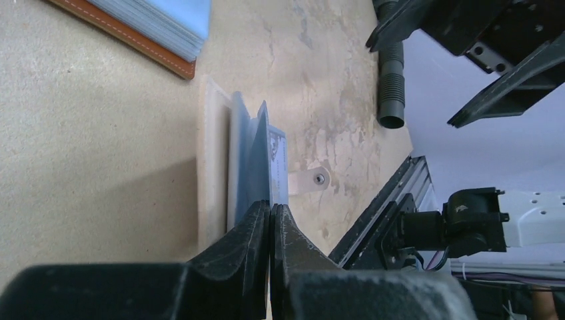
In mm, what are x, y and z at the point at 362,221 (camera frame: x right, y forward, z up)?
(107, 404, -85)

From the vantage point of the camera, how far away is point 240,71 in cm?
26.3

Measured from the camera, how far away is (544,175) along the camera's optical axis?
0.589 m

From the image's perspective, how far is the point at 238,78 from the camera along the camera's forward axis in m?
0.259

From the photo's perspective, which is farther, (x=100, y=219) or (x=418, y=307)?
(x=100, y=219)

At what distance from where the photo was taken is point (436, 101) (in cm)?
66.4

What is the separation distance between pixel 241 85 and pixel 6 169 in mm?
173

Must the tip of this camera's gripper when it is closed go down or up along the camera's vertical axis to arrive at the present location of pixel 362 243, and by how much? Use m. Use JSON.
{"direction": "down", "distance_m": 0.087}

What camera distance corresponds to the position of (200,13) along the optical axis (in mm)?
209

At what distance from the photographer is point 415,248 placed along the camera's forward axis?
461 millimetres

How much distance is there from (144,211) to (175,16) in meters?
0.128

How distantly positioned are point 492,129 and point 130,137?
703 mm

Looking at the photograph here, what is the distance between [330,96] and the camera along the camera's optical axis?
39.2 cm

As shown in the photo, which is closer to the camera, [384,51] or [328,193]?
[328,193]

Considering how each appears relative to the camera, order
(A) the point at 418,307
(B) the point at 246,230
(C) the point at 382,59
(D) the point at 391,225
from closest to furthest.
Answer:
(A) the point at 418,307 < (B) the point at 246,230 < (D) the point at 391,225 < (C) the point at 382,59

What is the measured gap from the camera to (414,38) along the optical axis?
0.650 m

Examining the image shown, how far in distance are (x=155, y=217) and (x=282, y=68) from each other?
8.24 inches

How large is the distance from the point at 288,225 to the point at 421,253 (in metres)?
0.467

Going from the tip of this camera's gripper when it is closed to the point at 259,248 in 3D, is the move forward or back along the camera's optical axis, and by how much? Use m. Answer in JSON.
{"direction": "back", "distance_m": 0.058}

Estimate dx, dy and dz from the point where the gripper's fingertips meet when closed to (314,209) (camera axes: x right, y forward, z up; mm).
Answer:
(38, 169, -28)

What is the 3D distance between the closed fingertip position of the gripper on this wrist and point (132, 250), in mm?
88

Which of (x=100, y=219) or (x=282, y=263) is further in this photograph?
(x=100, y=219)

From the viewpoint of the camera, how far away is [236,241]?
0.091 metres

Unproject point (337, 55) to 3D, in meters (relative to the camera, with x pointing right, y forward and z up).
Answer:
(0.078, 0.435, 0.161)

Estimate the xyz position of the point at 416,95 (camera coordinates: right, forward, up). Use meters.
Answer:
(0.311, 0.686, 0.157)

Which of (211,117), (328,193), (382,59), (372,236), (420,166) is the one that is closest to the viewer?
(211,117)

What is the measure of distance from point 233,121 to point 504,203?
1.348ft
